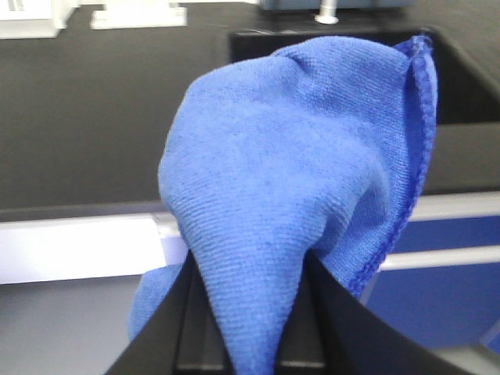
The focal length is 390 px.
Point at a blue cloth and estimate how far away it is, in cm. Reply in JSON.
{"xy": [298, 148], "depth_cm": 11.7}
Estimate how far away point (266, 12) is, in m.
1.003
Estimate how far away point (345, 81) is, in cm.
13.1
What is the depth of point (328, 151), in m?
0.119
